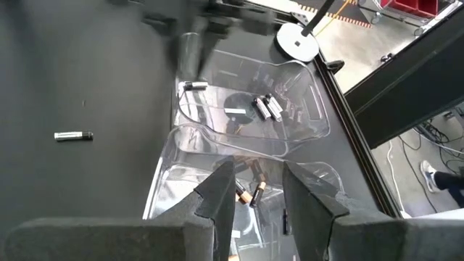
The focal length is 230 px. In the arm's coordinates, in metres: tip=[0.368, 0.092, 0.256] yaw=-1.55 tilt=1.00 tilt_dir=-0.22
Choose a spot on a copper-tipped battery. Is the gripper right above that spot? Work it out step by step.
Copper-tipped battery: at (259, 188)
Spot straight below the gripper: (175, 247)
Gap right in the image ≈ 0.119 m
Gap up in the image ≈ 0.091 m
Image right, in the arm's axes = (cos(yaw), sin(yaw)) = (cos(-1.55), sin(-1.55)) = (0.021, -1.000)
Image up, in the arm's axes = (-sin(yaw), cos(yaw)) = (1.000, 0.021)
Move = gap right × image right + gap up × image up = 0.119 × (0.021, -1.000) + 0.091 × (1.000, 0.021) = (0.093, -0.117) m
New position = tip + move = (0.368, 0.092) + (0.093, -0.117) = (0.461, -0.025) m
Length of the move = √(0.093² + (-0.117)²) = 0.149 m
Lined up (within 0.02 m)? 0.149 ≥ 0.02, so no
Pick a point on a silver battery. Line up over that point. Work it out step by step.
Silver battery: at (259, 104)
Spot straight below the gripper: (175, 247)
Gap right in the image ≈ 0.127 m
Gap up in the image ≈ 0.269 m
Image right, in the arm's axes = (cos(yaw), sin(yaw)) = (cos(-1.55), sin(-1.55)) = (0.021, -1.000)
Image up, in the arm's axes = (-sin(yaw), cos(yaw)) = (1.000, 0.021)
Move = gap right × image right + gap up × image up = 0.127 × (0.021, -1.000) + 0.269 × (1.000, 0.021) = (0.272, -0.121) m
New position = tip + move = (0.368, 0.092) + (0.272, -0.121) = (0.640, -0.029) m
Length of the move = √(0.272² + (-0.121)²) = 0.298 m
Lined up before the move (within 0.02 m)? 0.298 ≥ 0.02, so no
